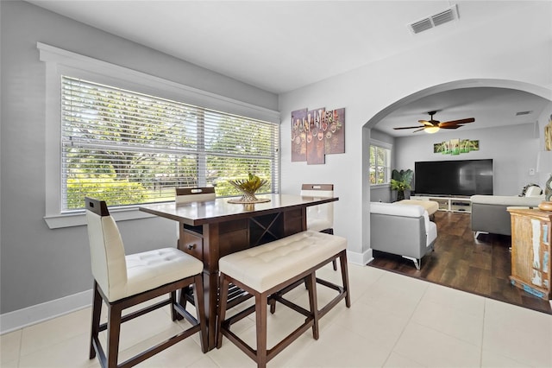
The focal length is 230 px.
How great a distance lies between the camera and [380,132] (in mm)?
7371

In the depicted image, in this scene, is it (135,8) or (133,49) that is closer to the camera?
(135,8)

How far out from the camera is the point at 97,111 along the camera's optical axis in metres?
2.25

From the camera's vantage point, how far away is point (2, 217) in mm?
1812

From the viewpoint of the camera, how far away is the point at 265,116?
3857 mm

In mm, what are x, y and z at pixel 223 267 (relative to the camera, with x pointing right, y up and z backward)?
(-331, -527, -1487)

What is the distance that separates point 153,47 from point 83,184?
5.32ft

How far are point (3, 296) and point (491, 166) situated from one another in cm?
957

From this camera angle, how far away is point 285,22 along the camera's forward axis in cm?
220

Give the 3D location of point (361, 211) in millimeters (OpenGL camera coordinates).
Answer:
(1140, -361, -3119)

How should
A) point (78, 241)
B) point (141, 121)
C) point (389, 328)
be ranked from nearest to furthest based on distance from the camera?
point (389, 328)
point (78, 241)
point (141, 121)

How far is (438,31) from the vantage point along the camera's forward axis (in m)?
2.38

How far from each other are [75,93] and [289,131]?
2.74 metres

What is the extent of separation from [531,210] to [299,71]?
10.0 ft

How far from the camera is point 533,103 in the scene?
446cm

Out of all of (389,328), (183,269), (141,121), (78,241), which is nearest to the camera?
(183,269)

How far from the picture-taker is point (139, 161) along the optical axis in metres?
2.54

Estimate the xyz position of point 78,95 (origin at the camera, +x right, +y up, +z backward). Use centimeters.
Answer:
(-181, 81, -215)

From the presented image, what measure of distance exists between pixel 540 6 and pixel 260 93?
3094 mm

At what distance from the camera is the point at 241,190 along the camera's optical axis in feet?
6.77

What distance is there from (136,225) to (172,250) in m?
1.05

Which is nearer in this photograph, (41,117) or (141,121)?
(41,117)
